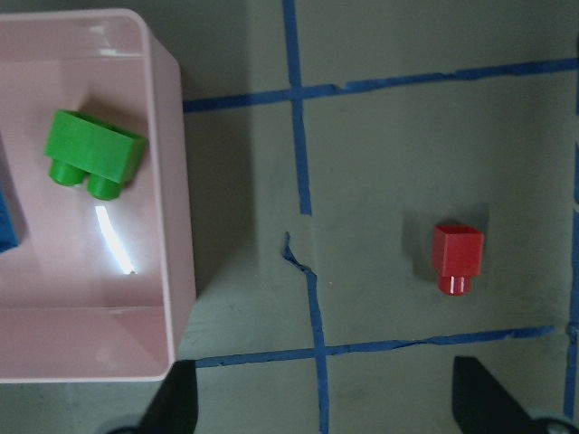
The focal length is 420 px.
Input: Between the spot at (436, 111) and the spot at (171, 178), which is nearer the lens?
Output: The spot at (171, 178)
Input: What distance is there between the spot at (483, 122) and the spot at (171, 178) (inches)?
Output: 9.9 inches
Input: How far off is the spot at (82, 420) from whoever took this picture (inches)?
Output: 16.1 inches
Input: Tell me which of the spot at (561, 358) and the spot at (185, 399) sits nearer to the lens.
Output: The spot at (185, 399)
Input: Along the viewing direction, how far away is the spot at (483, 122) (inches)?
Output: 13.5 inches
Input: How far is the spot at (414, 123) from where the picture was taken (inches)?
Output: 13.5 inches
